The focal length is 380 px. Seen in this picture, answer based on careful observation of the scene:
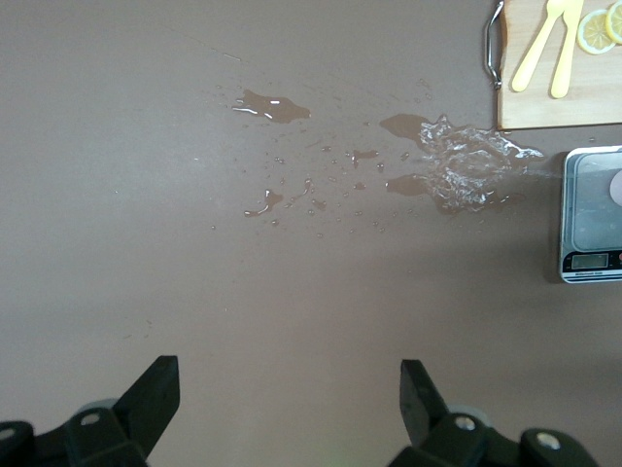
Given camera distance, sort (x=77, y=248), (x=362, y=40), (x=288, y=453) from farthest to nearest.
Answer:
(x=288, y=453), (x=77, y=248), (x=362, y=40)

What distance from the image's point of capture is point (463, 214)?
580 millimetres

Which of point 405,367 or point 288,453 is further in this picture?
point 288,453

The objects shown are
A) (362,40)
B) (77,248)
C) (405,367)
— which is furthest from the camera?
(77,248)

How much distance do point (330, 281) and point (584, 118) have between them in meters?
0.44

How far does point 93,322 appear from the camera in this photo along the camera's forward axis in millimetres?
608

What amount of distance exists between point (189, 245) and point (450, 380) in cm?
48.1

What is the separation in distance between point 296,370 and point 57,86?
0.57 metres

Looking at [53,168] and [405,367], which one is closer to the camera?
[405,367]

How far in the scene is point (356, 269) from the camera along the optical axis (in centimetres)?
59.4

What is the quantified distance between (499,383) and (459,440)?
2.050 feet

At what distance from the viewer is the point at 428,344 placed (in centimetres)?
61.5

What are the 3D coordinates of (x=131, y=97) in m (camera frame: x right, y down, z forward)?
(-0.269, -0.206, 0.551)

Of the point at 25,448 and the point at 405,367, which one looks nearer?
the point at 25,448

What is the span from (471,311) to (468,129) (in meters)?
0.28

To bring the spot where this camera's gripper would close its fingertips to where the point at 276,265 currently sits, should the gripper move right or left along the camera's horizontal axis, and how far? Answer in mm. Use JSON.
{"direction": "left", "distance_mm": 49}

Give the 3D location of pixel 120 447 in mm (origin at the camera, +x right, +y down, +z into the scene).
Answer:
(-45, 49, 87)

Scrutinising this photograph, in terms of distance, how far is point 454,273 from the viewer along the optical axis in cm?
59.6

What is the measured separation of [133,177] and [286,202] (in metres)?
0.23

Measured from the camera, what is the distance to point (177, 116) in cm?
55.5

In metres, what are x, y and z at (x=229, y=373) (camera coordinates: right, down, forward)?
(-0.140, 0.224, 0.623)

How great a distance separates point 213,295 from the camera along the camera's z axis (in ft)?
1.97

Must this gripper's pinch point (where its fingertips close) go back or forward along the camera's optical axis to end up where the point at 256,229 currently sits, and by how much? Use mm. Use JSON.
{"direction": "forward", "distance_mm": 419}

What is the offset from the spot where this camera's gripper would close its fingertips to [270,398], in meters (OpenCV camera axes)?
(-0.063, 0.207, 0.466)

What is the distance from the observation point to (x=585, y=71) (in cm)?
52.8

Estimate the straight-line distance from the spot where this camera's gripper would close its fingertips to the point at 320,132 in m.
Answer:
0.45

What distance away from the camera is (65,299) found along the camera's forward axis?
60.1cm
